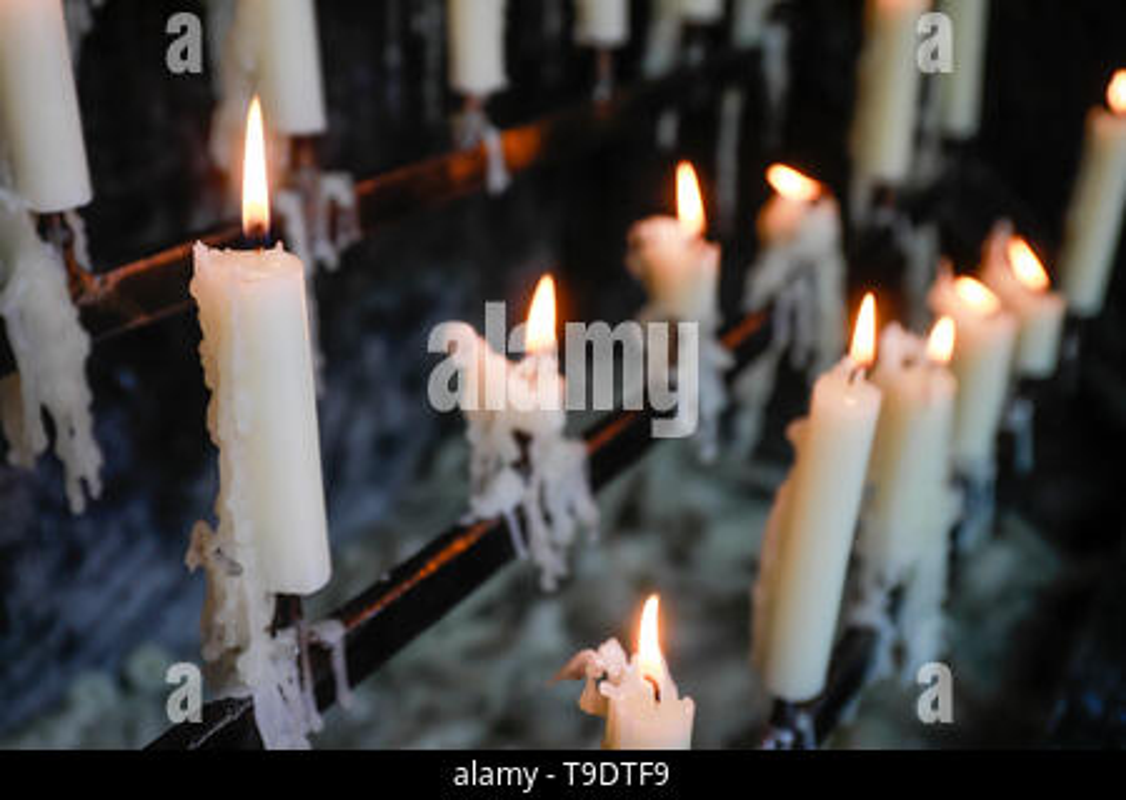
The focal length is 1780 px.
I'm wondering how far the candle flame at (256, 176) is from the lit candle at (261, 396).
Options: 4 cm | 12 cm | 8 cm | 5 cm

5 cm

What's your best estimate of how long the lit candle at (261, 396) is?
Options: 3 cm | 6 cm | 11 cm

11 cm

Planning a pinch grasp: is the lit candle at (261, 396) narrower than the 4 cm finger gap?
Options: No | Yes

Yes

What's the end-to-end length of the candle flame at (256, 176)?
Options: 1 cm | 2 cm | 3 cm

3 cm

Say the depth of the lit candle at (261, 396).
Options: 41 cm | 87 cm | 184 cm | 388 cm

41 cm

